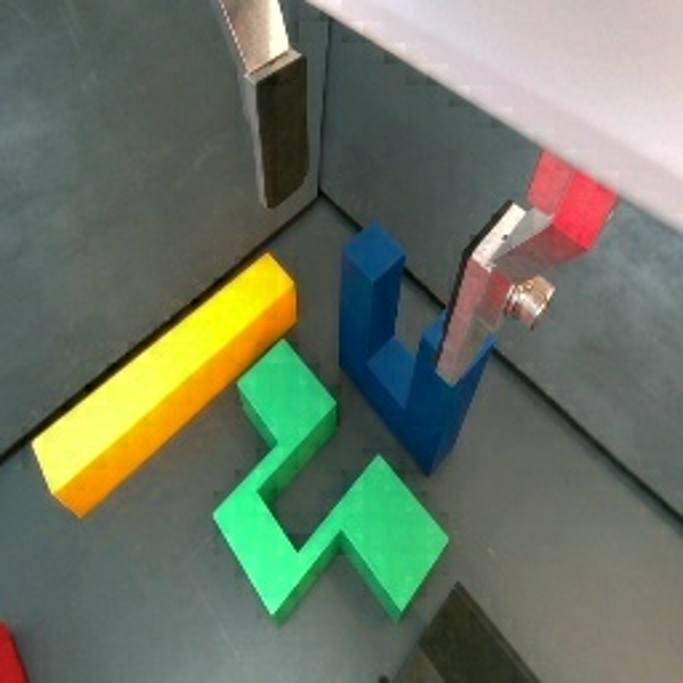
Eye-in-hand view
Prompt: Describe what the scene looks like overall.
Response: Brightly coloured blocks in different shapes sit on a dark grey surface with grey walls meeting in a corner behind them. A long yellow bar, a winding green piece and a blue U-shaped piece are in the middle, with some red at the edges. Metal and dark gripper parts reach into view, and a pale surface covers the upper right corner.

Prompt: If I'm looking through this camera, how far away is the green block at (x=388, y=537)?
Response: 25.6 cm.

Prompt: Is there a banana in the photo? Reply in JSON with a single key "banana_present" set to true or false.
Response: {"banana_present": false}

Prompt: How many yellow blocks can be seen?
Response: Just one

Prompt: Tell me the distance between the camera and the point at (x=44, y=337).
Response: 31.3 cm.

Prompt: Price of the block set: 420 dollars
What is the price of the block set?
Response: The block set costs 420 dollars.

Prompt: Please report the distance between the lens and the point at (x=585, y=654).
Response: 25.3 cm.

